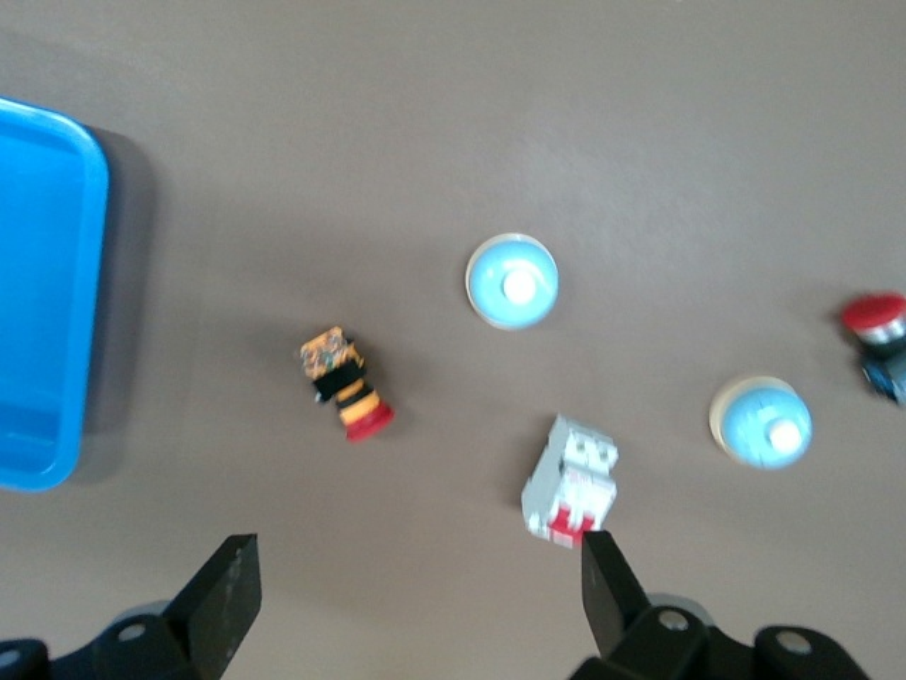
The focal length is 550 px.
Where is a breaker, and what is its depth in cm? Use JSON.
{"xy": [569, 480], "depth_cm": 35.5}
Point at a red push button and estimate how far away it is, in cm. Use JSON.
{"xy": [875, 322], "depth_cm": 36.5}
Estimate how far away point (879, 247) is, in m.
0.383
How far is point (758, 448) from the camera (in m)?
0.378
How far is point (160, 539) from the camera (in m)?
0.433
